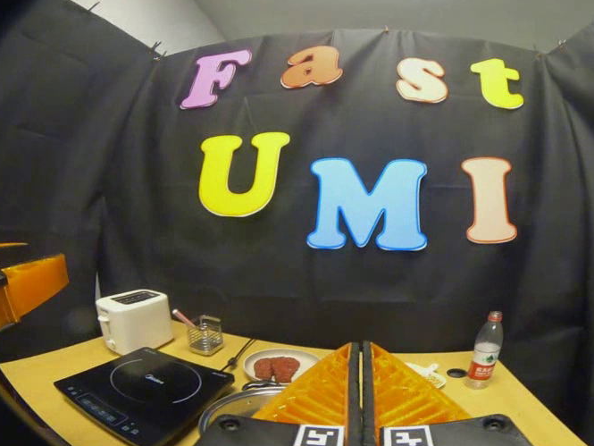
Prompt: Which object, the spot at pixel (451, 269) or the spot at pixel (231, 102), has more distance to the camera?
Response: spot at pixel (231, 102)

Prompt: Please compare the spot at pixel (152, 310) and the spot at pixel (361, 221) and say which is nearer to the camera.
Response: spot at pixel (152, 310)

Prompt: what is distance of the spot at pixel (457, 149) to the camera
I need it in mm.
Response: 770

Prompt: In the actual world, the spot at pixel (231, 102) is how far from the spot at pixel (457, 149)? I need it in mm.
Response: 852

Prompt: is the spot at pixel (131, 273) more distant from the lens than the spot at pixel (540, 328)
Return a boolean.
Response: True

